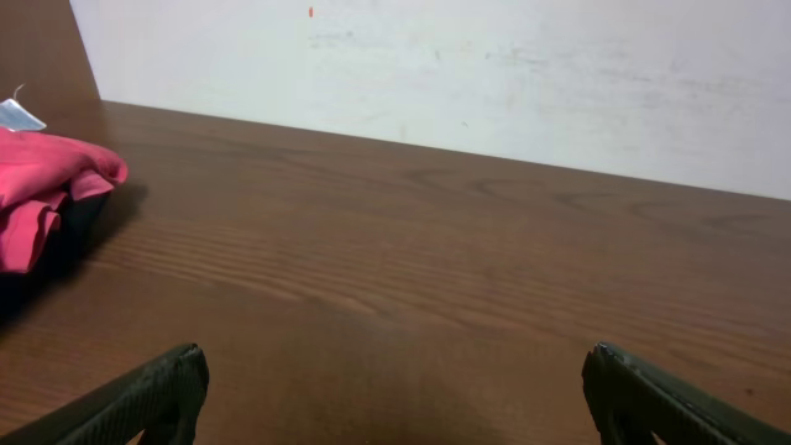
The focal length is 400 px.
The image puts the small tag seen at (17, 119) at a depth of 34.6 centimeters.
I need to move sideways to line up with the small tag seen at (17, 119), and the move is 33.1 centimeters to the left.
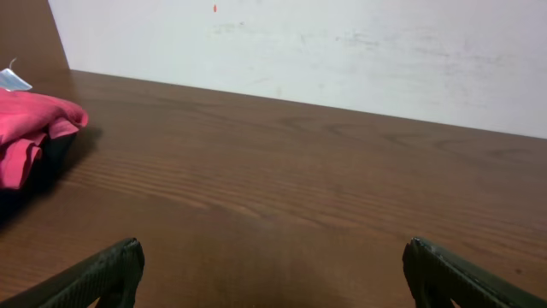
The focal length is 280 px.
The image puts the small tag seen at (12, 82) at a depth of 34.6 centimeters.
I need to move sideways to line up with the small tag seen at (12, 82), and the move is 33.1 centimeters to the left.
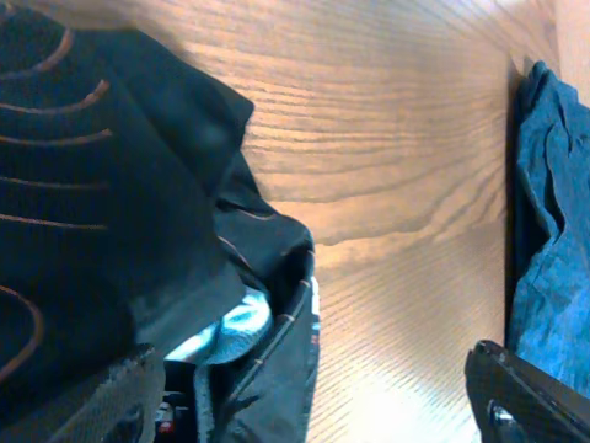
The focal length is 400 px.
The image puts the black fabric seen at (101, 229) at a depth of 10.0 centimeters.
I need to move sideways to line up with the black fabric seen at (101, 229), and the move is 5.3 centimeters to the left.
